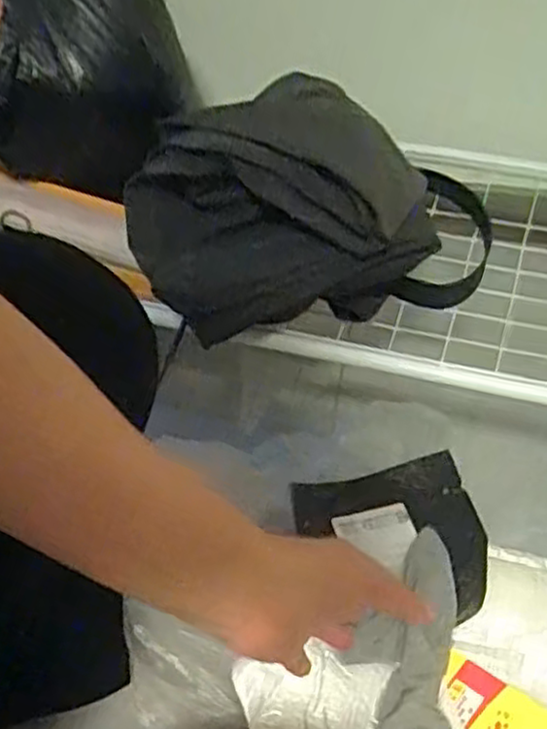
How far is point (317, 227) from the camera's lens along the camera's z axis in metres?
0.622

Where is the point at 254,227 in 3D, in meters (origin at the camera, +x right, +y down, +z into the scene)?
(-0.016, -0.100, 0.640)

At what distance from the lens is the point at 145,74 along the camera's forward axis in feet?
2.324

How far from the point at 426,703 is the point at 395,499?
0.208 m

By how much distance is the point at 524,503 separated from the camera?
0.740 m

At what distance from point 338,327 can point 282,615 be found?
435 mm

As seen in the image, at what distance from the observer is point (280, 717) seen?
0.557 m

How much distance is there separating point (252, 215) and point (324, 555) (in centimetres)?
36.6

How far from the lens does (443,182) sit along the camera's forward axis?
0.791m

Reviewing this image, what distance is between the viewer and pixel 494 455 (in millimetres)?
772

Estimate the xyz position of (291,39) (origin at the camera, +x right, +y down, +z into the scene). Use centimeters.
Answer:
(2.0, -32.0, 87.0)

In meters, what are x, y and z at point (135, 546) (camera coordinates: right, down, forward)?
(-0.068, 0.091, 0.340)

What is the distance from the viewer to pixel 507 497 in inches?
29.36

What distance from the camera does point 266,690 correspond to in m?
0.570

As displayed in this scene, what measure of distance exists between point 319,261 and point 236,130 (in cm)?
11.6

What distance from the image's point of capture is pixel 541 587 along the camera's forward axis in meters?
0.638
